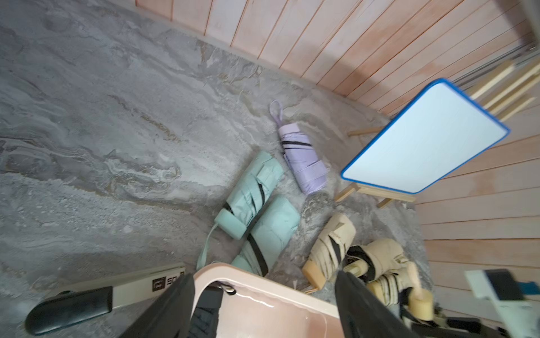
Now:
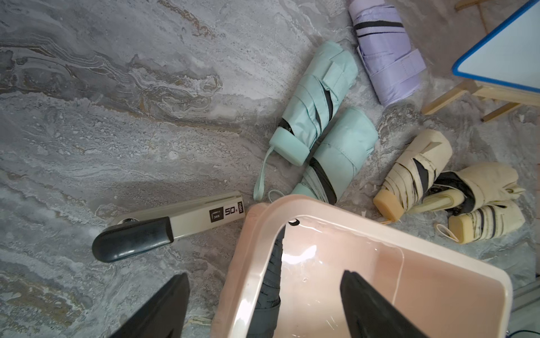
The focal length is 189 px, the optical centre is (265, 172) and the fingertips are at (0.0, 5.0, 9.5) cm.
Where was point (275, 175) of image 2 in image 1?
[218, 247]
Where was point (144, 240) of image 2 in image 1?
[83, 310]
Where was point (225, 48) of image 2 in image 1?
[187, 149]
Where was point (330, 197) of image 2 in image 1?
[262, 267]
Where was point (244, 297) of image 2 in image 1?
out of view
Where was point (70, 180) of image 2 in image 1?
[16, 252]
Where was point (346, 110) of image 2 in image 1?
[276, 197]
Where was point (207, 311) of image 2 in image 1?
out of view
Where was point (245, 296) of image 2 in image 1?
out of view
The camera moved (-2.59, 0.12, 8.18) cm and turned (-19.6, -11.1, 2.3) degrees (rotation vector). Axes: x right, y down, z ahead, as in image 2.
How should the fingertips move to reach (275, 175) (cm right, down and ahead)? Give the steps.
In image 1: (218, 247)
Lens distortion: small
Without the rotation = (218, 247) rotated by (19.6, 11.1, -2.3) degrees = (259, 179)
Shift in x = 259 − 275 = -16 px
Pixels from centre = 259 − 265 = -6 px
Depth = (focal length × move right − pixels from centre × move ahead) / shift = (189 × (-2.59) − (-6) × 8.18) / (-16) = (-489.51 − (-49.08)) / (-16) = -440.43 / (-16) = 27.5 cm
Right of the camera = (x − centre x) × depth / focal length = (275 − 265) × 27.5 / 189 = 1.5 cm
Down from the camera = (y − centre y) × depth / focal length = (175 − 172) × 27.5 / 189 = 0.4 cm
Offset = (right, down, depth) − fingertips = (1.5, 0.4, 27.5) − (0.0, 5.0, 9.5) = (1.5, -4.6, 18.0) cm
Is that point where the fingertips would close? no
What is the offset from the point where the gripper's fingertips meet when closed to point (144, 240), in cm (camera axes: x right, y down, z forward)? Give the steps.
In image 1: (83, 310)
Lens distortion: small, but non-square pixels can throw off triangulation
Depth by eye ≈ 17.7 cm
Right of the camera ≈ -11.3 cm
Down from the camera ≈ 5.9 cm
Offset = (right, down, depth) − fingertips = (-11.3, 5.9, 17.7) − (0.0, 5.0, 9.5) = (-11.3, 0.9, 8.2) cm
Is that point where the fingertips would close? no
